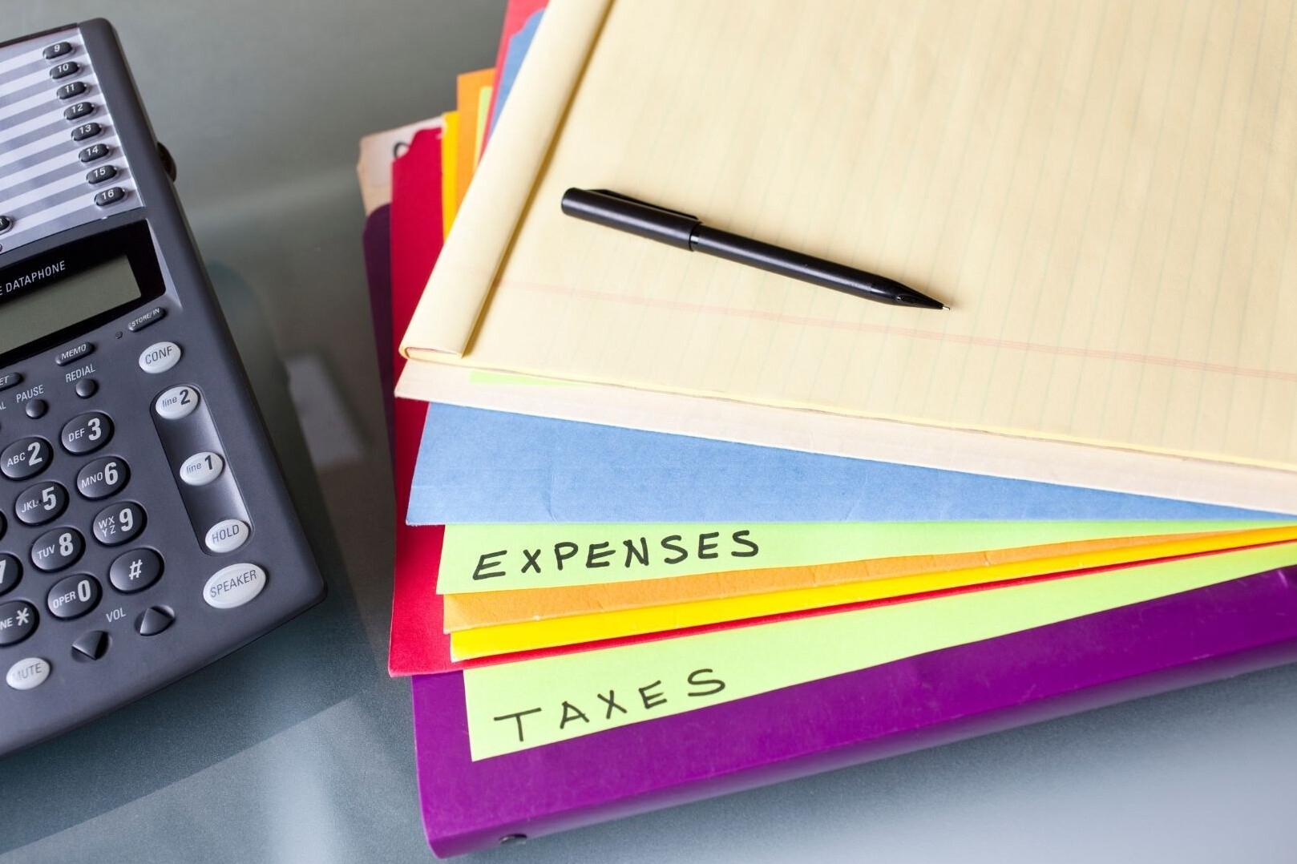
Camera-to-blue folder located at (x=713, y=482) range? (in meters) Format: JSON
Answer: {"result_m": 0.524}
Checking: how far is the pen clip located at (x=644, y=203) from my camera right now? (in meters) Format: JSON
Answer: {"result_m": 0.555}
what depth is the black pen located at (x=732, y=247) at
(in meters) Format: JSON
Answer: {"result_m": 0.540}
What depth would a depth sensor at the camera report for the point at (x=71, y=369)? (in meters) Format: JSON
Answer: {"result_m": 0.547}
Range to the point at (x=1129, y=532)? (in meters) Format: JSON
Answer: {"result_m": 0.503}
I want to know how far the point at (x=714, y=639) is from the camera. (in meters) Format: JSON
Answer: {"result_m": 0.519}
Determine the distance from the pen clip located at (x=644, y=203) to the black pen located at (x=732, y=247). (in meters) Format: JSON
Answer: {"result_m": 0.037}
